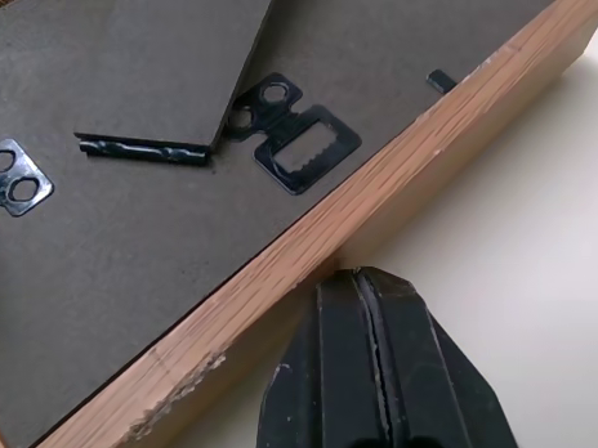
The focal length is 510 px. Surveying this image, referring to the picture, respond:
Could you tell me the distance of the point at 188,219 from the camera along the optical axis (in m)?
0.096

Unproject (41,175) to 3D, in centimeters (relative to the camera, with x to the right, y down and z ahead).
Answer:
(-5.3, -1.0, 10.5)

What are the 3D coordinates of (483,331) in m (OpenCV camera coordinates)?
(0.039, 0.023, 0.106)

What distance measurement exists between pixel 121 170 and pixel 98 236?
0.050 feet

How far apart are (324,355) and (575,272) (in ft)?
0.235

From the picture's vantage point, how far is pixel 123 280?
0.091 metres

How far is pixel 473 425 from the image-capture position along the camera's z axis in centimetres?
5.8

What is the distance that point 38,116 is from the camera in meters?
0.114

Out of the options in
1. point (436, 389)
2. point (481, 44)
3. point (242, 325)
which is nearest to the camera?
point (436, 389)

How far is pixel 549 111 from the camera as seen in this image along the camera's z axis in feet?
0.437

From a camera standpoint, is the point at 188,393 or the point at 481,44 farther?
the point at 481,44

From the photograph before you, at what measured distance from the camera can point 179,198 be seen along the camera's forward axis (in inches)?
3.89

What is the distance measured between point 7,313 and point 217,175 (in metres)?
0.045

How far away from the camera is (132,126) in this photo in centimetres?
10.7

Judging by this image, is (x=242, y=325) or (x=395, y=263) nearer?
(x=242, y=325)

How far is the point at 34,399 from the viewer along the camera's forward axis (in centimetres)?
8.0

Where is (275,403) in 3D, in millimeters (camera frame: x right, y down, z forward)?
(-3, 23, 63)

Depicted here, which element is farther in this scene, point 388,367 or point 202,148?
point 202,148

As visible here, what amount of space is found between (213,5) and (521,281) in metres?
0.094

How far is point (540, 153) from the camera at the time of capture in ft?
0.416

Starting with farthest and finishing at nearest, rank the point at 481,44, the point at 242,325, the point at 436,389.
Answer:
1. the point at 481,44
2. the point at 242,325
3. the point at 436,389

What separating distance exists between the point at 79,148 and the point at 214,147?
0.095 ft

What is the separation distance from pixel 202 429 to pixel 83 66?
86 mm
